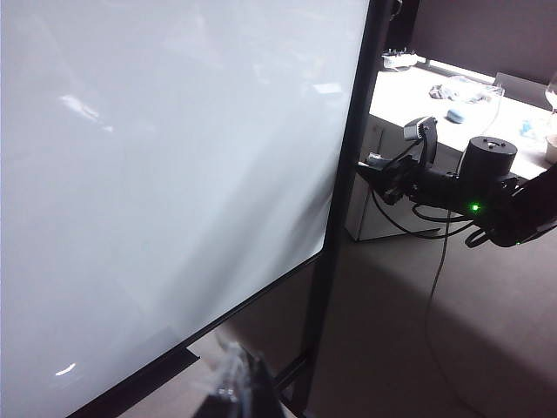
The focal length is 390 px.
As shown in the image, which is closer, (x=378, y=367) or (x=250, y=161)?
(x=250, y=161)

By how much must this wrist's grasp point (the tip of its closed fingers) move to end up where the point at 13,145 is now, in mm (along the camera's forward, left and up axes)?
(209, 199, 87)

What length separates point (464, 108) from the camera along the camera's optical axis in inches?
51.02

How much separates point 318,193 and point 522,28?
1.26m

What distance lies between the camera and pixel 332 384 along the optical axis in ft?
4.20

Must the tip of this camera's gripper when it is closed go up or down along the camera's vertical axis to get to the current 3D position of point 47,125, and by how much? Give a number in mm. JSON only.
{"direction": "up", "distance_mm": 105}

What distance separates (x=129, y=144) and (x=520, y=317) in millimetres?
1678

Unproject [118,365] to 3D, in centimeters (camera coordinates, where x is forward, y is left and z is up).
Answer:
(48.7, 20.5, -19.0)

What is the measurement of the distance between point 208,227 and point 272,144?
13.6 centimetres

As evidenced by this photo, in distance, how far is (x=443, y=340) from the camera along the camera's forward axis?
1.45m

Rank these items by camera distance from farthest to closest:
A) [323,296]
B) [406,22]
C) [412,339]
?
[406,22] > [412,339] > [323,296]

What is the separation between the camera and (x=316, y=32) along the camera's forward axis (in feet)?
1.59

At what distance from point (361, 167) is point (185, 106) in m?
0.34

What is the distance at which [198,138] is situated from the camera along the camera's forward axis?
0.43 m

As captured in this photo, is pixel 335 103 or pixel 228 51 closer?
pixel 228 51

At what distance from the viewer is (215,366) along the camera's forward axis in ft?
4.30

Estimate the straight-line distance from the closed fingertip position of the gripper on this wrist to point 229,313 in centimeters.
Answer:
54.5

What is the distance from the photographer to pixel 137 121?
368mm

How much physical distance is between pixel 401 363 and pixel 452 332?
27.1cm

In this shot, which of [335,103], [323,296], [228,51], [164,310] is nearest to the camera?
[228,51]

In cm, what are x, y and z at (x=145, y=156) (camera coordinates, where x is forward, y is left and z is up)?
(39.0, 13.8, 5.3)

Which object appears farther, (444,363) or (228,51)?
(444,363)

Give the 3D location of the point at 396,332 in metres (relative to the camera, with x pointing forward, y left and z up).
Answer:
(1.471, -0.410, -0.453)

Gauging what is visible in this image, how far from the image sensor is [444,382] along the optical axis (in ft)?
4.30

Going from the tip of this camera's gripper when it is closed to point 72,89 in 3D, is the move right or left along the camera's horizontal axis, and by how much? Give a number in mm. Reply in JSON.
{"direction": "left", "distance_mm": 161}

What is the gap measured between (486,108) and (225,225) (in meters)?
1.15

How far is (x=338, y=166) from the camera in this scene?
666 mm
